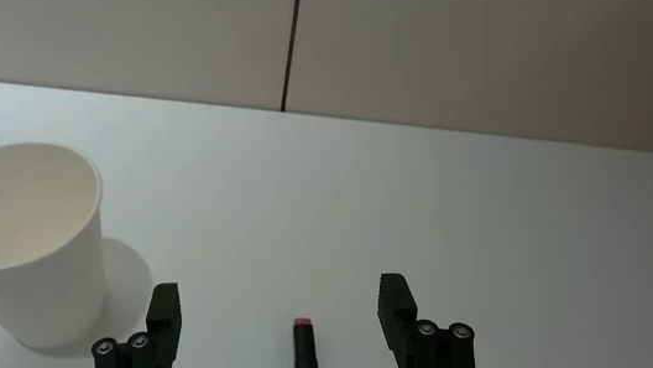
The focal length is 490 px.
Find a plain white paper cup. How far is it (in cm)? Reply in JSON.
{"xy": [11, 218], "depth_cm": 30.2}
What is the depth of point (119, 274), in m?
0.36
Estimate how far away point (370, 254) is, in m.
0.40
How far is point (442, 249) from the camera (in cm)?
41.0
